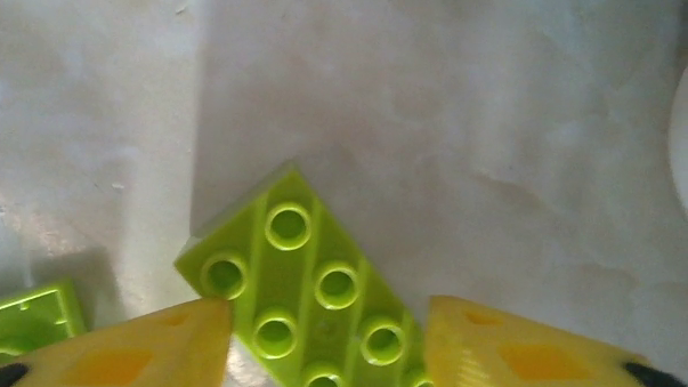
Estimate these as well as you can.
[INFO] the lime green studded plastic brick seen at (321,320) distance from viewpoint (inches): 4
